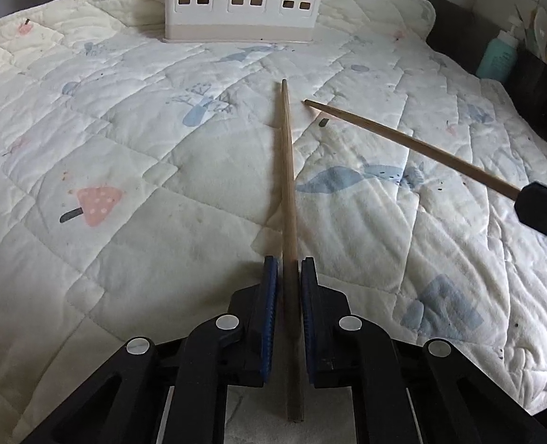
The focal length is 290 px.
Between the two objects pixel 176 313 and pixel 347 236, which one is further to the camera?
pixel 347 236

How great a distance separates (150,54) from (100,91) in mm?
87

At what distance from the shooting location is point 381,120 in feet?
0.723

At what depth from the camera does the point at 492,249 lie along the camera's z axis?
15.0 centimetres

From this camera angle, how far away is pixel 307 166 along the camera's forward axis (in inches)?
6.78

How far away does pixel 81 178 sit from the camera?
14.4cm

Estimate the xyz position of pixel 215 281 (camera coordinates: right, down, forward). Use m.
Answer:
(-0.025, 0.026, 0.122)

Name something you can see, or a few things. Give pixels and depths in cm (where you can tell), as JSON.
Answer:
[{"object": "dark utensil pot", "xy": [534, 81]}, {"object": "wooden chopstick", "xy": [288, 171], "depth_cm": 16.1}]

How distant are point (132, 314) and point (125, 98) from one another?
0.569 ft

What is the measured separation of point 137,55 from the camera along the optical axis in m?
0.250

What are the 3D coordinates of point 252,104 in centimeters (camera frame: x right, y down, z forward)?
(-1.6, -8.8, 20.7)

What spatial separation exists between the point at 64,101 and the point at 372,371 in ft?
0.915

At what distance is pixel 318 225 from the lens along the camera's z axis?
0.481 feet

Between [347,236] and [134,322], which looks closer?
[134,322]

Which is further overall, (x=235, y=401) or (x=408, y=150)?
(x=408, y=150)

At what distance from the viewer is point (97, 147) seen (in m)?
0.161

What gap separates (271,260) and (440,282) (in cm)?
9.0

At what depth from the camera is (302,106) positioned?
0.704 feet
